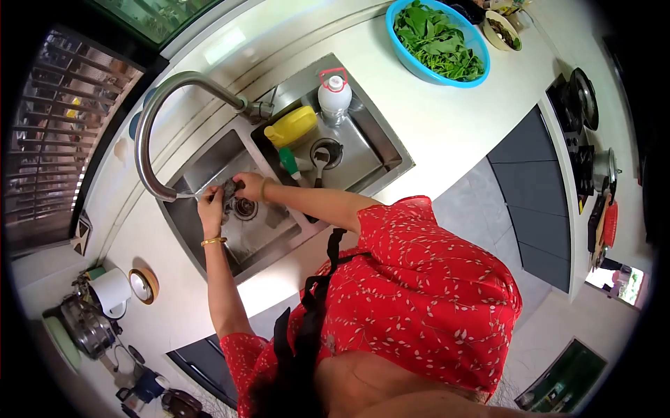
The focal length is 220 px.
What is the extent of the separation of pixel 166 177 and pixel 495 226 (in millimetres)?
2047

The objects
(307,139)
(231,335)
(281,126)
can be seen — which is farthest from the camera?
(307,139)

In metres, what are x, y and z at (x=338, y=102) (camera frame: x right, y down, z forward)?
(0.014, -0.241, 0.511)

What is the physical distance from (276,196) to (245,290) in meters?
0.367

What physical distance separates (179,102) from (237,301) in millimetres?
499

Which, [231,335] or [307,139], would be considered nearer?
[231,335]

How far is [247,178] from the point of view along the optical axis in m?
0.447

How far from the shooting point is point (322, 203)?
0.364 metres

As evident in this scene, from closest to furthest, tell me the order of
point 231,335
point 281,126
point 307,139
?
1. point 231,335
2. point 281,126
3. point 307,139

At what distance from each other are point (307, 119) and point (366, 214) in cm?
36.4

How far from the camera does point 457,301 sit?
122 mm

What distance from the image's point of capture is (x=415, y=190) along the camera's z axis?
1.866ft

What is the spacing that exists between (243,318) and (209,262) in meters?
0.127

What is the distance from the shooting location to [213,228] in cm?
38.2

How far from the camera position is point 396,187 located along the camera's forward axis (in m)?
0.566

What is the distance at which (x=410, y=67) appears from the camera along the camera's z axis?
1.622 feet

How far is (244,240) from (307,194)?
532mm

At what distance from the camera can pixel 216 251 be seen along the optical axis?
1.223 ft

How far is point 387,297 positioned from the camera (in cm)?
17.1

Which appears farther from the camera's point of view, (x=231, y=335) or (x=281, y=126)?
(x=281, y=126)

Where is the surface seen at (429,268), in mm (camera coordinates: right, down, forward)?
(83, 63, 166)

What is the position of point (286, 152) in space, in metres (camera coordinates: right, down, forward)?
(-0.116, -0.109, 0.521)
